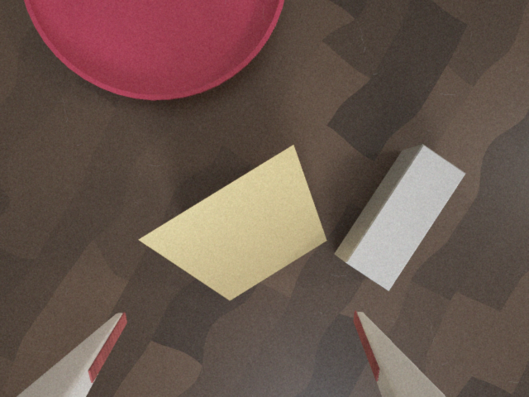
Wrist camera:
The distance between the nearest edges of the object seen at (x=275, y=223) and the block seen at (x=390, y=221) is 0.011 metres.
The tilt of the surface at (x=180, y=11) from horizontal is 0 degrees.
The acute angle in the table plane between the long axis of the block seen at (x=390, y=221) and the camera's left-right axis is 57 degrees.
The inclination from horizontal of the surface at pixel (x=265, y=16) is 26 degrees.
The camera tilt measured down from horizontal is 88 degrees.
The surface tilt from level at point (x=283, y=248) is 52 degrees.
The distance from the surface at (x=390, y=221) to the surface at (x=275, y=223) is 0.088 metres.
